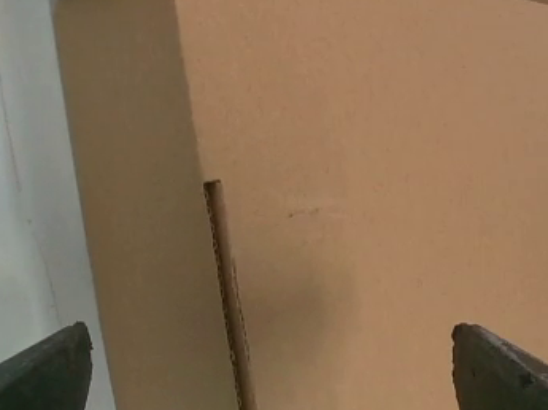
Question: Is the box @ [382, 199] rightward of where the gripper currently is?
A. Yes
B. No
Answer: A. Yes

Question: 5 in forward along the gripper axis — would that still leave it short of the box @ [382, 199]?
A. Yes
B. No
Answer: B. No

